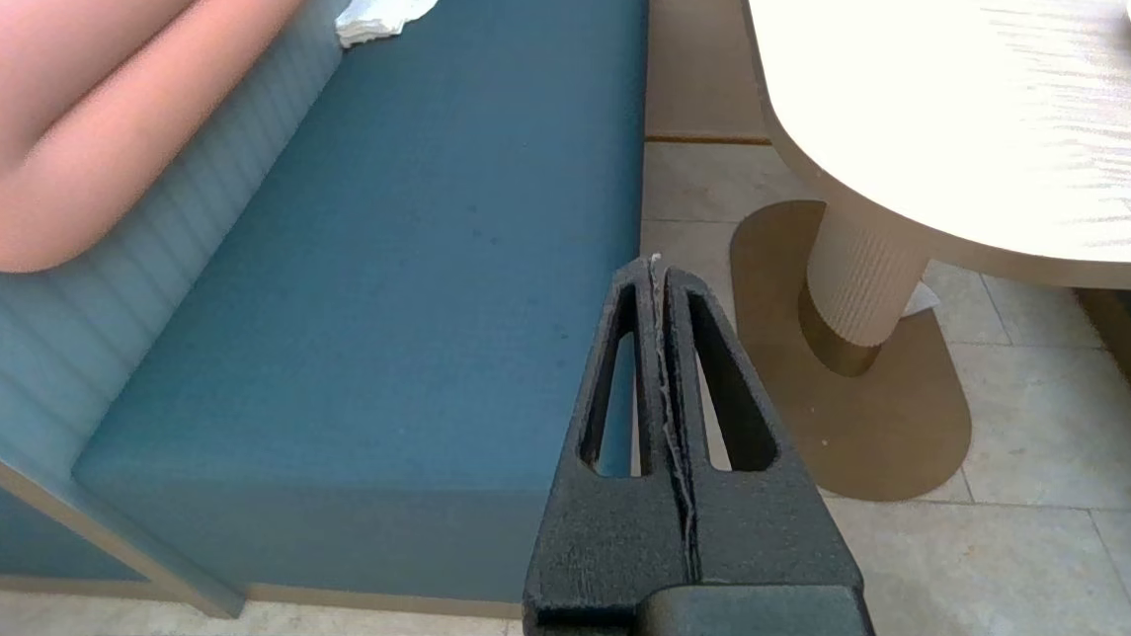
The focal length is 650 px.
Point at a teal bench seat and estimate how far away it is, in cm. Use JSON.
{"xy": [327, 439], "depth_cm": 58.6}
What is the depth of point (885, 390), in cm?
119.0
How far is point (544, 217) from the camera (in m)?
0.789
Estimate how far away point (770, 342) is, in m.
1.262
